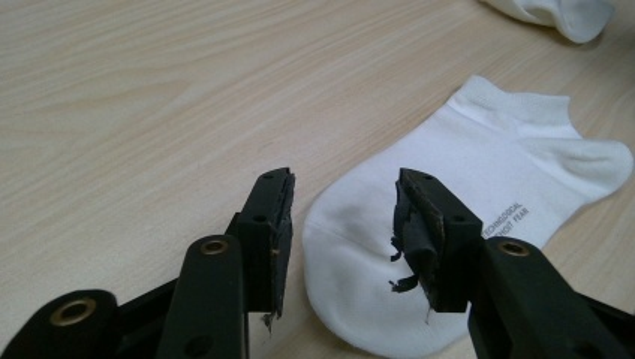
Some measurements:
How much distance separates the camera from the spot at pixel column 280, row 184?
Roughly 9.3 cm.
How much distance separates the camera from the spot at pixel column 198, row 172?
Roughly 14.4 cm.
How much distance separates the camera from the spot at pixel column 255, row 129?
Roughly 16.1 cm.
